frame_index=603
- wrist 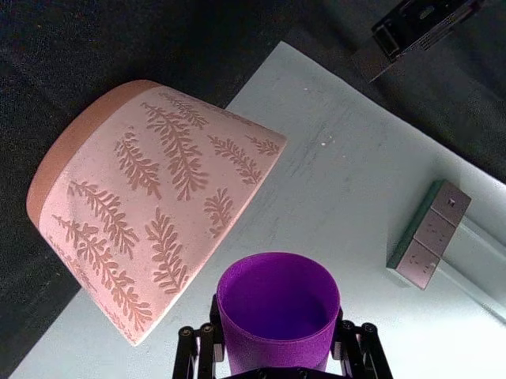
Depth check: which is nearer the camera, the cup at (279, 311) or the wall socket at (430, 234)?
The cup
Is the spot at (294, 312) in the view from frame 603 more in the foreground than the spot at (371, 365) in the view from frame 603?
No
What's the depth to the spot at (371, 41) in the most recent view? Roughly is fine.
About 17 centimeters
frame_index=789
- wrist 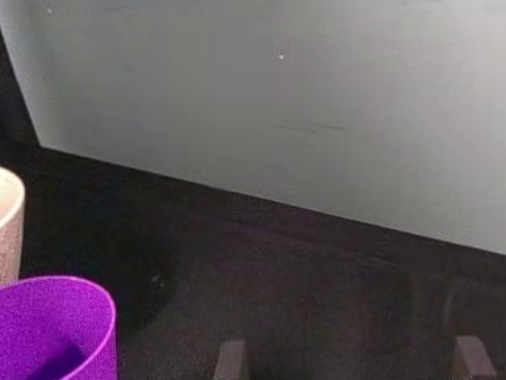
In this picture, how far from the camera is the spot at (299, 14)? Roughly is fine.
About 67 centimeters
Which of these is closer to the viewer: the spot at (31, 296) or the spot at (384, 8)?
The spot at (31, 296)
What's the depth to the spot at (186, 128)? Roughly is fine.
About 84 centimeters
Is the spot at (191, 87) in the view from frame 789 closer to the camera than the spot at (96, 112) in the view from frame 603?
No
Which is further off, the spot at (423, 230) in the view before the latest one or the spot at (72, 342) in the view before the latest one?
The spot at (423, 230) in the view before the latest one
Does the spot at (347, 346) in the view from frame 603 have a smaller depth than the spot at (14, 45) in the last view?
Yes
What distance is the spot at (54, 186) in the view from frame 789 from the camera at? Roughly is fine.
About 48 centimeters
